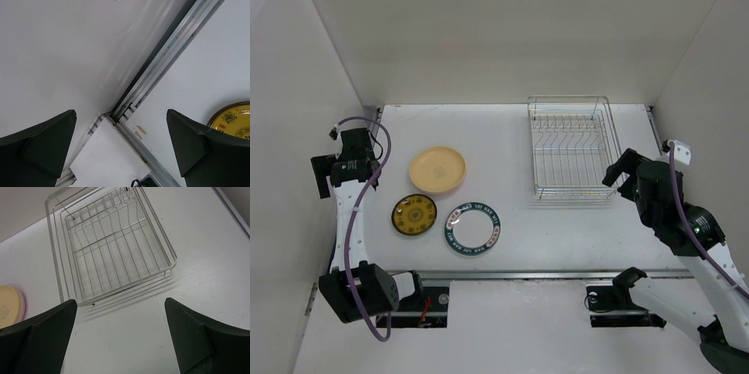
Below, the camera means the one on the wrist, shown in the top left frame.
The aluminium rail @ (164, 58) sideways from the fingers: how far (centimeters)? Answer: Right: 9.9 cm.
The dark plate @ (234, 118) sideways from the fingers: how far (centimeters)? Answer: Right: 20.3 cm.
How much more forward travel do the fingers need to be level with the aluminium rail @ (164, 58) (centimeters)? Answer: 22.0 cm.
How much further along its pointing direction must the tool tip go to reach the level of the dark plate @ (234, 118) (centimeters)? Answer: 5.7 cm.
